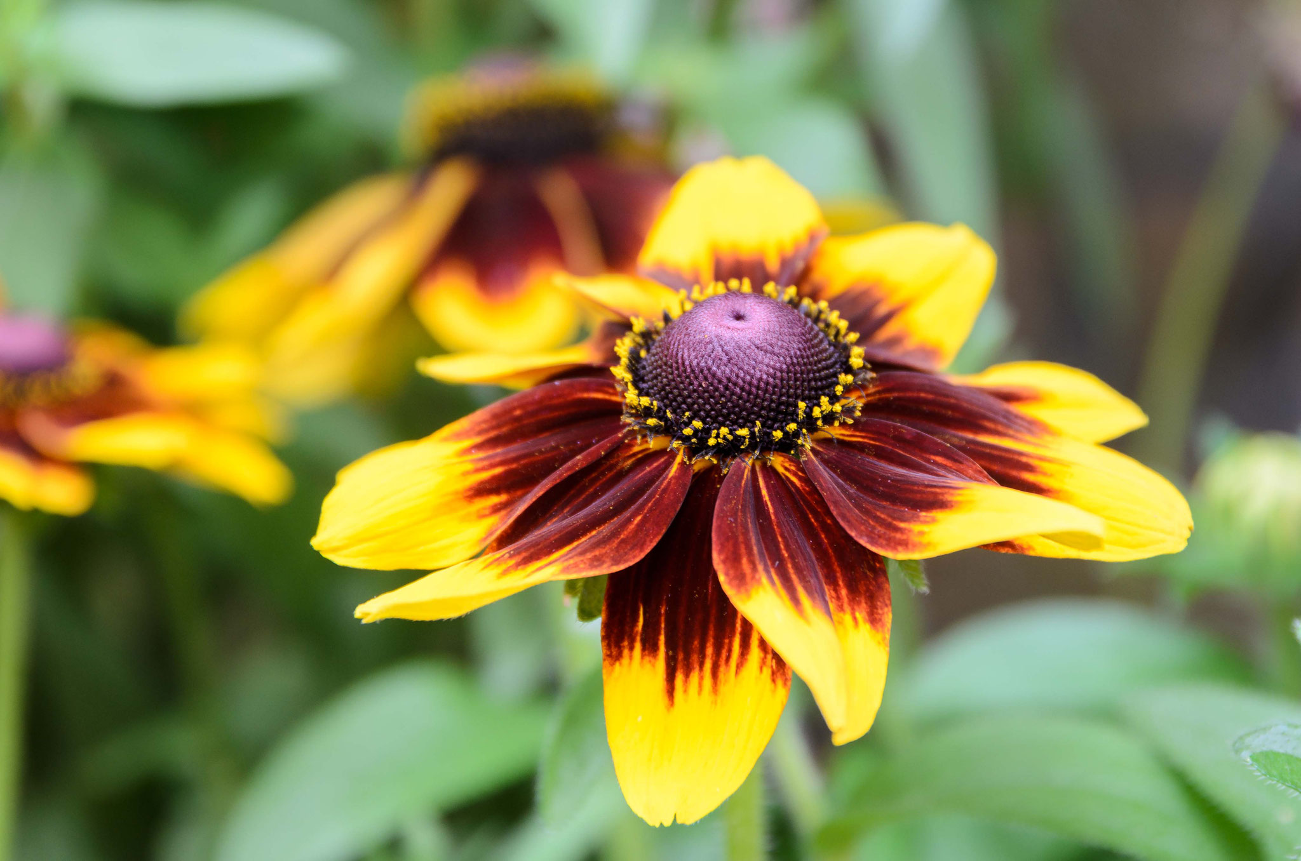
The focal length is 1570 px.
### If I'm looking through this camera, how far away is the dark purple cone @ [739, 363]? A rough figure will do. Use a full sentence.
The z-distance from the camera to the dark purple cone @ [739, 363] is 14 cm.

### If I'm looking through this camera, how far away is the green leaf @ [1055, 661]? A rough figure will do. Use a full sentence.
The z-distance from the camera to the green leaf @ [1055, 661] is 21 cm.

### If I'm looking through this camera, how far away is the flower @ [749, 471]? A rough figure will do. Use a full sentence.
The z-distance from the camera to the flower @ [749, 471] is 14 cm.

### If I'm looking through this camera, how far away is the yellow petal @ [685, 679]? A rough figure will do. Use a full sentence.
The z-distance from the camera to the yellow petal @ [685, 679] is 13 cm.

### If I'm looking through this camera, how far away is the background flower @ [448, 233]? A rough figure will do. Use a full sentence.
The z-distance from the camera to the background flower @ [448, 233] is 21 cm.

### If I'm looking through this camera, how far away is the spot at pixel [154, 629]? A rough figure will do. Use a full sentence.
The z-distance from the camera to the spot at pixel [154, 629] is 29 cm.

